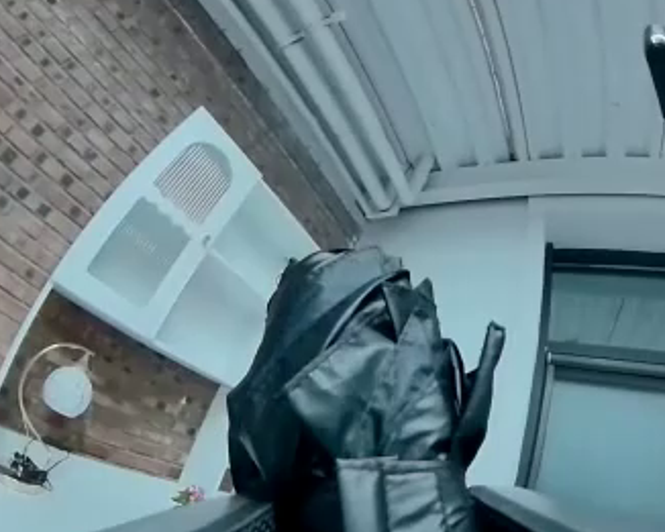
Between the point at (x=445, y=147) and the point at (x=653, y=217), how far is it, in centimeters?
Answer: About 124 centimeters, straight-line.
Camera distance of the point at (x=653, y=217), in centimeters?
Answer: 111 centimeters.
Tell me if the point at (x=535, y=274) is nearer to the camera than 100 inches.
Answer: Yes.
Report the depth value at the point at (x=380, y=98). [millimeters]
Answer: 1763 millimeters, roughly.
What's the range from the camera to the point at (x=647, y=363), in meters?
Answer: Depth: 0.90 meters.
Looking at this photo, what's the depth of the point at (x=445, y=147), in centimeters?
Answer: 183 centimeters.
